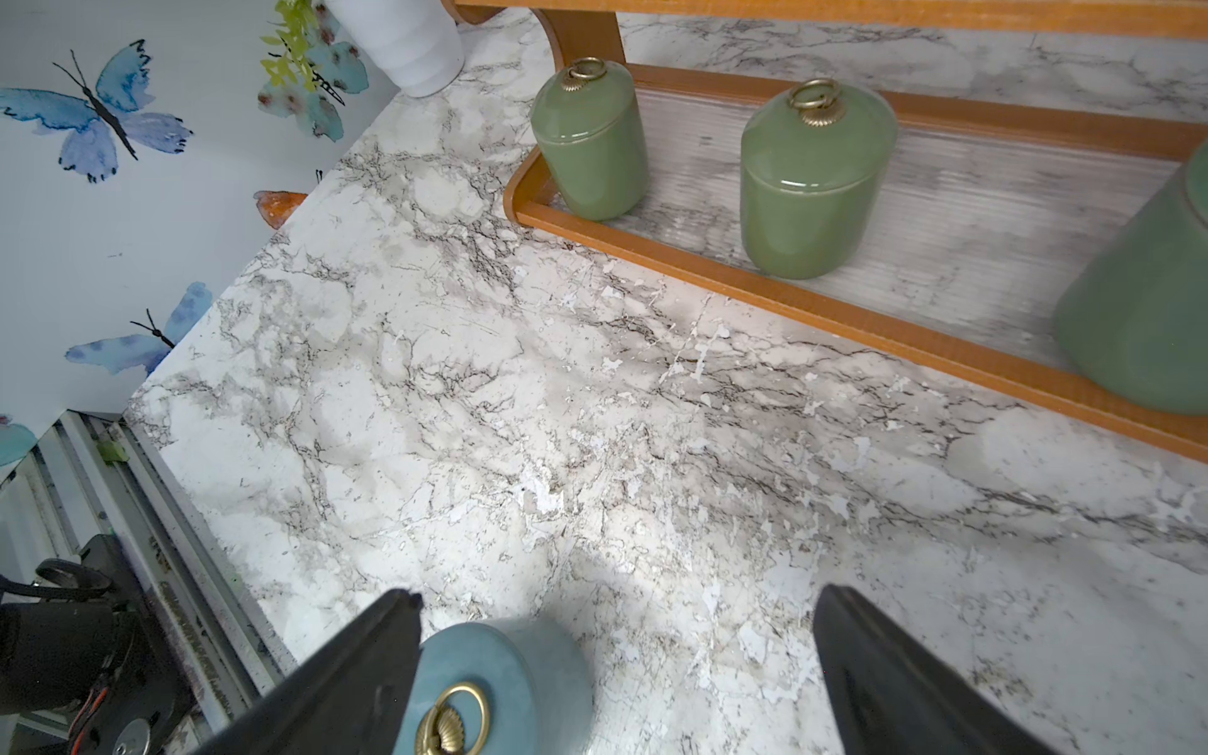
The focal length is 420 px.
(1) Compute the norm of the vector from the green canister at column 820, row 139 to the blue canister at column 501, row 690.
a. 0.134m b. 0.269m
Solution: b. 0.269m
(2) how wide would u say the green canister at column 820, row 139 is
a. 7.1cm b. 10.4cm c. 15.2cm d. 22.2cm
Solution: a. 7.1cm
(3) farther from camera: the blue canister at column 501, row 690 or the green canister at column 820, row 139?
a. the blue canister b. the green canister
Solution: b. the green canister
